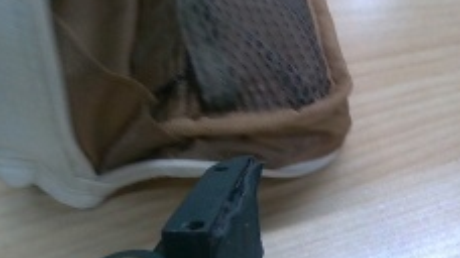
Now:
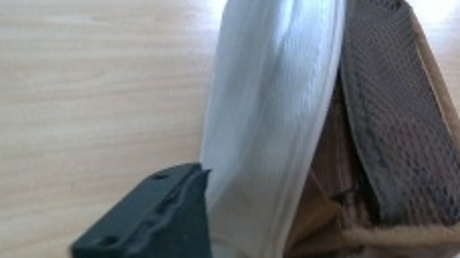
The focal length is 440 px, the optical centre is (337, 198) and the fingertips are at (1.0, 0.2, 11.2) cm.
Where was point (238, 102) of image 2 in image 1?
out of view
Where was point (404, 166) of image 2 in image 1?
[239, 43]
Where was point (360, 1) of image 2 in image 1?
out of view
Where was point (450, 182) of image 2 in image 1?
[300, 60]
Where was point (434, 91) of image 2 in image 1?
out of view
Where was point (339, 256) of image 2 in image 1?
[163, 155]
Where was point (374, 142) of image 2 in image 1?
[199, 18]
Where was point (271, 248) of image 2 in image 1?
[62, 146]
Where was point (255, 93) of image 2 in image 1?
out of view
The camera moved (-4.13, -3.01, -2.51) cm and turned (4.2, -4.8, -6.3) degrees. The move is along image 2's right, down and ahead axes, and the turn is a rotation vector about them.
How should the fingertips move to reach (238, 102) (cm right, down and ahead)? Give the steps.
Same point in image 1: out of view, so can't triangulate
Estimated depth ≈ 13.6 cm
Right of the camera = (x - centre x) · depth / focal length = (238 - 337) · 13.6 / 440 = -3.1 cm
Down from the camera = (y - centre y) · depth / focal length = (102 - 198) · 13.6 / 440 = -3.0 cm
From the fingertips = (right, down, depth) - fingertips = (-3.1, -3.0, 13.6) - (1.0, 0.2, 11.2) = (-4.1, -3.2, 2.4) cm
Between the fingers? no
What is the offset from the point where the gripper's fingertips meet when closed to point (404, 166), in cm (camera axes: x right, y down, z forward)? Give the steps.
Same point in image 1: (239, 43)
Lens distortion: small
Corrected for the turn = (239, 43) rotated by (-4.2, 4.8, 6.3) degrees = (294, 73)
Disparity in x = 294 - 404 = -110 px
Pixels from centre = 294 - 337 = -43 px
Depth = (focal length · move right - pixels from centre · move ahead) / disparity = (440 · (-4.13) - (-43) · (-2.51)) / (-110) = (-1817.2 - 107.93) / (-110) = -1925.13 / (-110) = 17.5 cm
Right of the camera = (x - centre x) · depth / focal length = (404 - 337) · 17.5 / 440 = 2.7 cm
Down from the camera = (y - centre y) · depth / focal length = (166 - 198) · 17.5 / 440 = -1.3 cm
From the fingertips = (right, down, depth) - fingertips = (2.7, -1.3, 17.5) - (1.0, 0.2, 11.2) = (1.7, -1.5, 6.3) cm
Between the fingers? no
